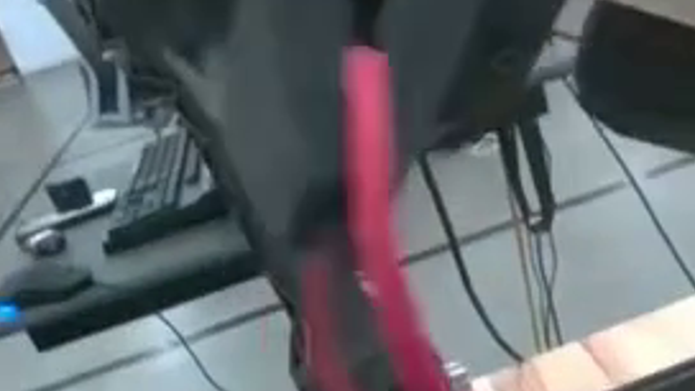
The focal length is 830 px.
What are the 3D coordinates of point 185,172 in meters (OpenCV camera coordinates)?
(-0.218, -0.028, 1.203)

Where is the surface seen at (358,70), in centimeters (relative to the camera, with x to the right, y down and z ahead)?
(0.2, -1.4, 9.9)

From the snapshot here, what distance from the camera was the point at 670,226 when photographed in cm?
267.8

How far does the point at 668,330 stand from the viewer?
659mm

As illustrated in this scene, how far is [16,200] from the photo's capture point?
531.1 cm

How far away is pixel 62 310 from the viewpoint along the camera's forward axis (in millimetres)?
993

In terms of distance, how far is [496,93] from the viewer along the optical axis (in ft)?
0.481

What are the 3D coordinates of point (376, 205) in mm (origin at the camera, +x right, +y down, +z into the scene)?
(3, 1, 88)

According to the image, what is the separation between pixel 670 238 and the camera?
2582 millimetres

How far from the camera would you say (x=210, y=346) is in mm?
2954

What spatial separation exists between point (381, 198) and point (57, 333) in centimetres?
98.7

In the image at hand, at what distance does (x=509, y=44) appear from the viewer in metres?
0.141

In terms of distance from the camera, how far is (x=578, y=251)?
2.711 m

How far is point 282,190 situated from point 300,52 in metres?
0.016
